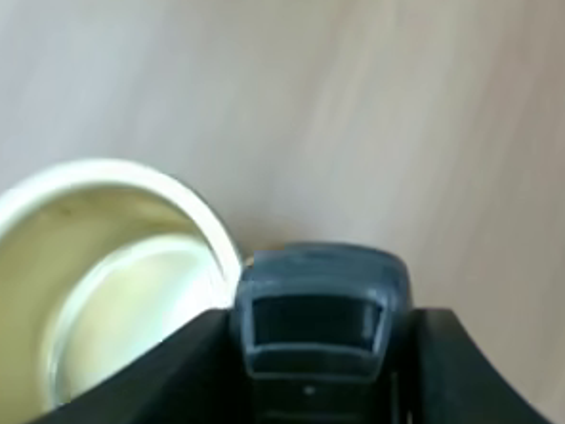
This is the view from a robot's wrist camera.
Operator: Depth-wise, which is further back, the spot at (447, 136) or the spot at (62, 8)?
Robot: Farther: the spot at (62, 8)
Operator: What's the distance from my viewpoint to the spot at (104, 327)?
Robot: Somewhere near 16.2 in.
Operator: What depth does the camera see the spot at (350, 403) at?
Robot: About 4.0 in from the camera.
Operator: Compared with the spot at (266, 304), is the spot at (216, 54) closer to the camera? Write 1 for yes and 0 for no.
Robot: 0
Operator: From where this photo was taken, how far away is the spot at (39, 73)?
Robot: Approximately 18.8 in.
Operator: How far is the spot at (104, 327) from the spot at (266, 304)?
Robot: Approximately 12.6 in.
